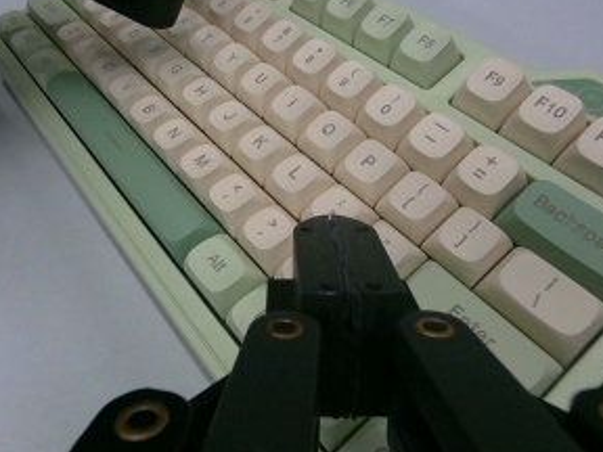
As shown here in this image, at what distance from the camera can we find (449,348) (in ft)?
0.200

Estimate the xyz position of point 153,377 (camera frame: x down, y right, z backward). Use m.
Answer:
(0.050, -0.049, -0.149)

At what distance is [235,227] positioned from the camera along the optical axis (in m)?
0.142

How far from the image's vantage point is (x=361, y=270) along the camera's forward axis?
0.076 meters

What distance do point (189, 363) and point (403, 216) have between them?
0.275 feet

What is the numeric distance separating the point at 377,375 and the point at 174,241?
0.293 ft

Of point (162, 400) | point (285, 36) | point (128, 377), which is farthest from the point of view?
point (285, 36)

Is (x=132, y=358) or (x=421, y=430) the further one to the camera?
(x=132, y=358)

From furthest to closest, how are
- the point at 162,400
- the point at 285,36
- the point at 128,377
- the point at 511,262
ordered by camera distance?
the point at 285,36 → the point at 128,377 → the point at 511,262 → the point at 162,400

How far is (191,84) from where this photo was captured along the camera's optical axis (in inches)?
6.91

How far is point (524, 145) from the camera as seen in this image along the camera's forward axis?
138 mm

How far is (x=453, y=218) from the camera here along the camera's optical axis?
5.03 inches

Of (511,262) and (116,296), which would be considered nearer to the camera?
(511,262)

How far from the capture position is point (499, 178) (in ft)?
0.422

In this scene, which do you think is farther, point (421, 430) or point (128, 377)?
point (128, 377)

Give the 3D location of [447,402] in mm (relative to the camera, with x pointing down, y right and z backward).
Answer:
(20, 16, -51)

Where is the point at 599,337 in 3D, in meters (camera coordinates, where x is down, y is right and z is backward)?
(0.027, 0.073, -0.112)

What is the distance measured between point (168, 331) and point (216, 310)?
35 millimetres

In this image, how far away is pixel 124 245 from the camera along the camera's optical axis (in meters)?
0.153

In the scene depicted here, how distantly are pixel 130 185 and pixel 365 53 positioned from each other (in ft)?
0.324

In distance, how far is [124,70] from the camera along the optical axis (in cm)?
18.9

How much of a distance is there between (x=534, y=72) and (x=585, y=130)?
0.110 ft

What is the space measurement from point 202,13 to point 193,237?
0.380 feet
